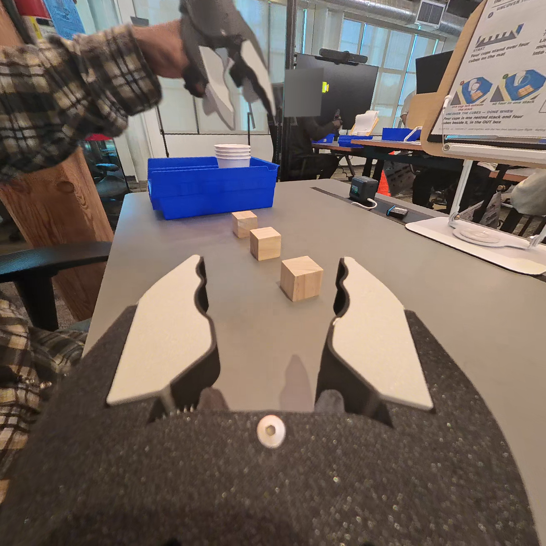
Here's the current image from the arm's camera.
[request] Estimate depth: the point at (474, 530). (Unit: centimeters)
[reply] 3.8 centimeters
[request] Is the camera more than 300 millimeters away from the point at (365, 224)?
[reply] Yes
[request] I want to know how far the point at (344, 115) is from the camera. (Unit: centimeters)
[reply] 422.6 centimeters
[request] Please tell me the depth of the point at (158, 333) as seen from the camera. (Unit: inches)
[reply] 3.0 inches
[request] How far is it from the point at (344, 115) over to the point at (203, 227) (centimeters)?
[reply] 491.4 centimeters
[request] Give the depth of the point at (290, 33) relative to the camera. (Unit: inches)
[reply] 43.7 inches
